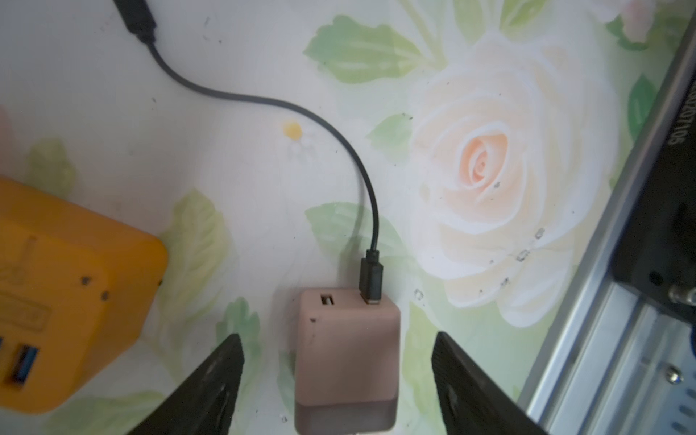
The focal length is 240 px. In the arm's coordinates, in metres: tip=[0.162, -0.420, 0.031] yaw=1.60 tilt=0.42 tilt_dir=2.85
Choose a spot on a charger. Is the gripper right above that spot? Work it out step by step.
Charger: at (347, 376)
Going straight down, the gripper lands at: (340, 348)
Error right in the picture ≈ 0.001 m
Error up in the picture ≈ -0.006 m
Picture right, in the arm's axes = (cos(yaw), sin(yaw)) = (cos(1.60), sin(1.60)) = (-0.029, 1.000)
Picture up, in the arm's axes = (-sin(yaw), cos(yaw)) = (-1.000, -0.029)
Move = error right × picture right + error up × picture up = 0.001 × (-0.029, 1.000) + (-0.006) × (-1.000, -0.029) = (0.006, 0.001) m
Target = tip + move = (0.162, -0.420) + (0.006, 0.001) = (0.168, -0.419) m
Length of the move = √(0.006² + 0.001²) = 0.006 m
Lined up (within 0.02 m)? 0.006 < 0.02, so yes
